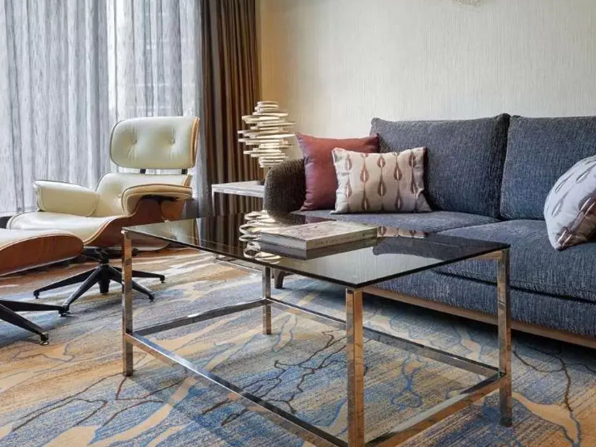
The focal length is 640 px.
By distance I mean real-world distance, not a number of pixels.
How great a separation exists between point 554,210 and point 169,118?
2265 mm

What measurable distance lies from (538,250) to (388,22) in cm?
221

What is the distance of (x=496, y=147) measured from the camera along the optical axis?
2.93 meters

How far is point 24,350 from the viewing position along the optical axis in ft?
8.36

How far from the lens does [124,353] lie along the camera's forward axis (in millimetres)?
2215

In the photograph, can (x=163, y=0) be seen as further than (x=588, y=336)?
Yes

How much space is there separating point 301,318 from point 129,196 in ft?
3.28

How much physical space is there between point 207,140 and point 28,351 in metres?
2.33

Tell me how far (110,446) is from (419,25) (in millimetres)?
2840

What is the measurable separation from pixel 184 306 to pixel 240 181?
176 cm

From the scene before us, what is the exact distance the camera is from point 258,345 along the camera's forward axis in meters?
2.46

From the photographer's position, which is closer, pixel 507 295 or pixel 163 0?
pixel 507 295

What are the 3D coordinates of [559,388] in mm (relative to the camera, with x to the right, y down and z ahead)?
(816, 514, 1936)

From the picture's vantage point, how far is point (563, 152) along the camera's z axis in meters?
2.59

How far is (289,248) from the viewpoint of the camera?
5.90 ft

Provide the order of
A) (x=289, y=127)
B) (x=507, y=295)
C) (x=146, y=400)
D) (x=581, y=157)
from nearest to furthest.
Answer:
(x=507, y=295) < (x=146, y=400) < (x=581, y=157) < (x=289, y=127)

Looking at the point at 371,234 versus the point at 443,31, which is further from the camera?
the point at 443,31

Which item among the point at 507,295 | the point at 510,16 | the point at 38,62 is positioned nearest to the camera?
the point at 507,295

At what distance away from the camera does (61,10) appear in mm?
3938

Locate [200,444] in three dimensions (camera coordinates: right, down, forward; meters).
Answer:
(-0.24, 0.57, 1.73)

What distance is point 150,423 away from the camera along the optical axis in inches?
73.7

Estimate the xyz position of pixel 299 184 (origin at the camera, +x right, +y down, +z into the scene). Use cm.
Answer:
(2, -20, 333)

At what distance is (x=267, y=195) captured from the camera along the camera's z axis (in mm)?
3263
